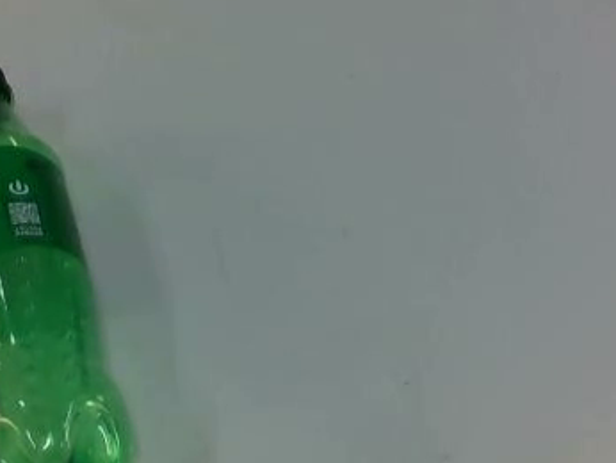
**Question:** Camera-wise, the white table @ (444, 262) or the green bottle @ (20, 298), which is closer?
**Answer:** The green bottle.

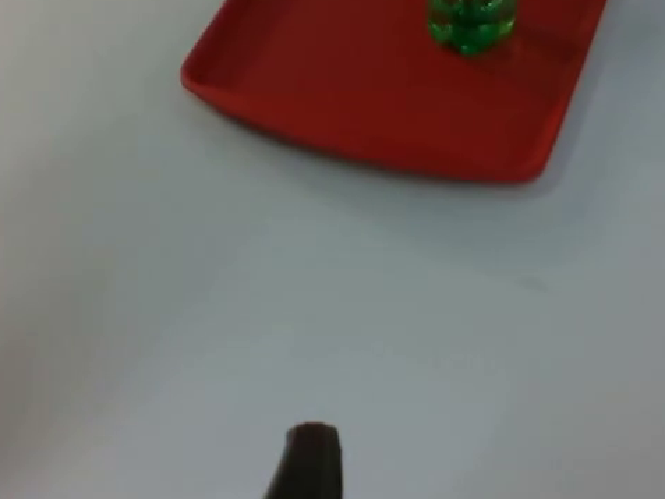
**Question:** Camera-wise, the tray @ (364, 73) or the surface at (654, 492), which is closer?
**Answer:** The surface at (654, 492).

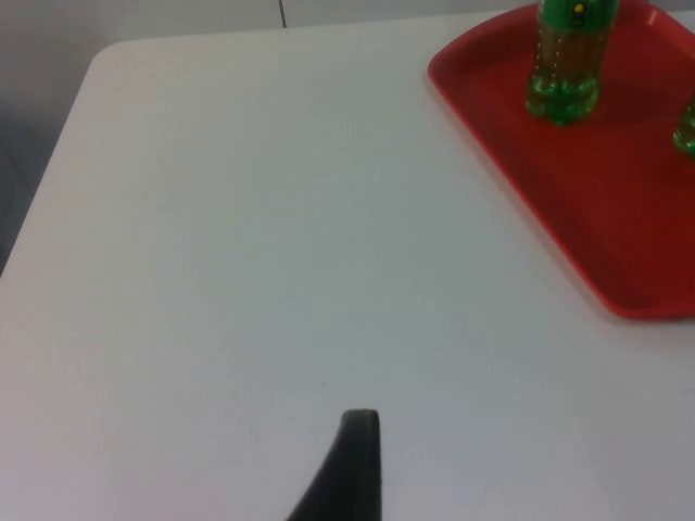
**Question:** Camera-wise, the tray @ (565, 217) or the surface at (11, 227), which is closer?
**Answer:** The tray @ (565, 217).

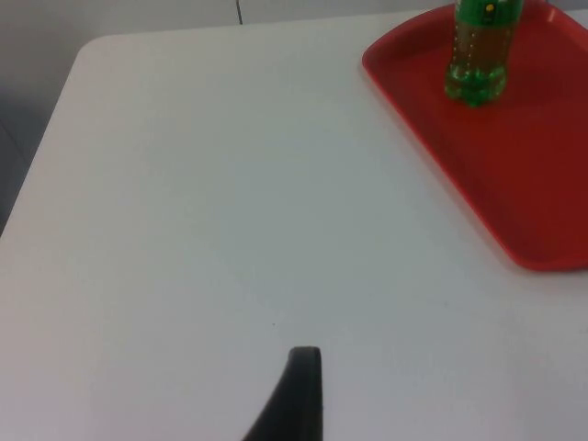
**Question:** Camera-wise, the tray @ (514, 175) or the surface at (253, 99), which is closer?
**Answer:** The tray @ (514, 175).

